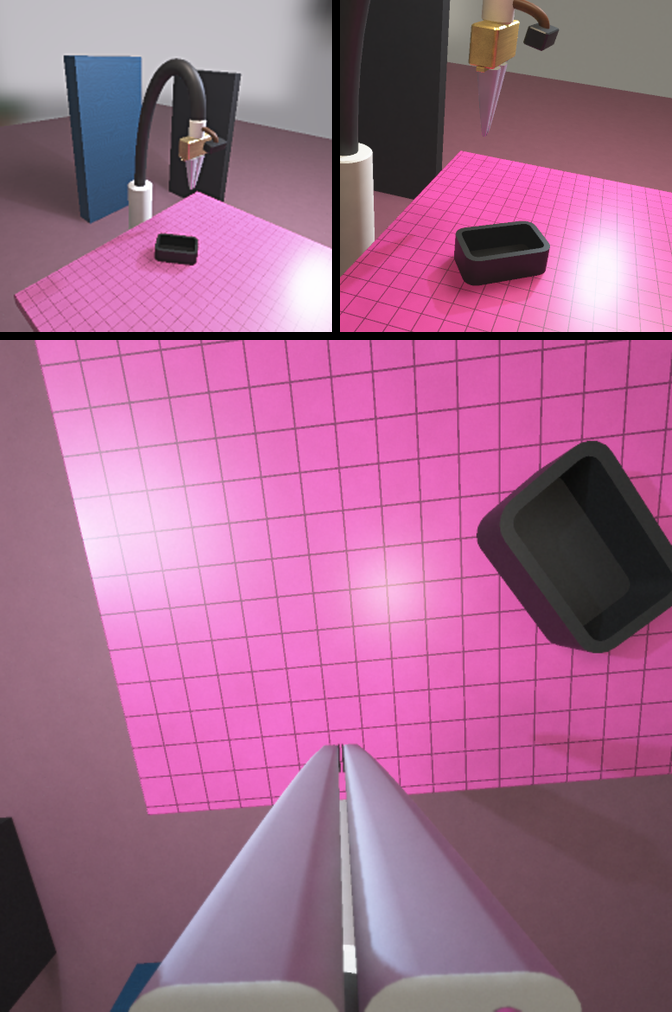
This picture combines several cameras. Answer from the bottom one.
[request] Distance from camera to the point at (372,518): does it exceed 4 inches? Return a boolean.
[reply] true
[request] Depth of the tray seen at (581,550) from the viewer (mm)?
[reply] 228 millimetres or so.
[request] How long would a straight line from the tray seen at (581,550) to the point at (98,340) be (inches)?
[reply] I'd say 12.9 inches.
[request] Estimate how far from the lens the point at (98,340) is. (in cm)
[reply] About 21.1 centimetres from the camera.
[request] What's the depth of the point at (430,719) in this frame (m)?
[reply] The camera is 0.258 metres from the point at (430,719).
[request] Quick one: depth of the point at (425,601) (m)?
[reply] The camera is 0.240 metres from the point at (425,601).
